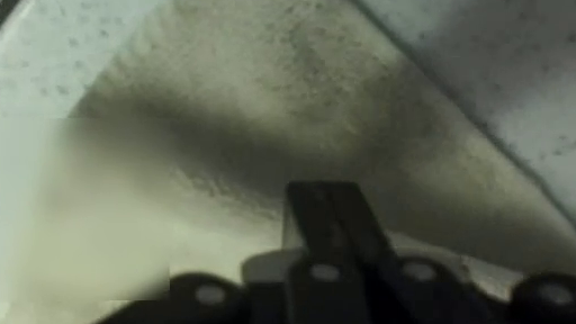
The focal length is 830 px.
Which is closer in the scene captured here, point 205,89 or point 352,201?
point 352,201

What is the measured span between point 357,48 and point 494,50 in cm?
3.0

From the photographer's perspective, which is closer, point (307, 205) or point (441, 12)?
point (307, 205)

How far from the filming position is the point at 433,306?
12.3 centimetres

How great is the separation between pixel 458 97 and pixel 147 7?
0.07m

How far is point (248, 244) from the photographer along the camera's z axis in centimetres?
21.5

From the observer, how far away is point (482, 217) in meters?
0.21

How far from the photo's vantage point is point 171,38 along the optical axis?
0.19m

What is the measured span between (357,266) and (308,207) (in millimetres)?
22

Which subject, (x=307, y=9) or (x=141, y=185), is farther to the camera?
(x=141, y=185)

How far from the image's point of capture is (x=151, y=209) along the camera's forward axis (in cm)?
21.1

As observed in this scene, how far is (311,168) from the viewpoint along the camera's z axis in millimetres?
204

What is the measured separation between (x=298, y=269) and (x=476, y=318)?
1.08 inches

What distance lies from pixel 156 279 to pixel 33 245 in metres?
0.04

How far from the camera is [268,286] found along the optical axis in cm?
13.6

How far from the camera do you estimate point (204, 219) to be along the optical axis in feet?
0.69

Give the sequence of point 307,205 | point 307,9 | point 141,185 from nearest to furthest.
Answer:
point 307,205, point 307,9, point 141,185

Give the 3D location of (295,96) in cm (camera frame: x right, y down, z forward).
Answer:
(0.1, -1.5, 19.4)

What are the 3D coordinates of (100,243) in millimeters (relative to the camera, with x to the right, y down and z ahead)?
(-50, 22, 217)

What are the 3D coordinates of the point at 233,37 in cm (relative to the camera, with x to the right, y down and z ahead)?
(-1.2, -2.8, 18.5)

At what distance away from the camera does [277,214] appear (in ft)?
0.69

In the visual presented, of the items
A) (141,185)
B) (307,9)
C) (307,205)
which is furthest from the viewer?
(141,185)
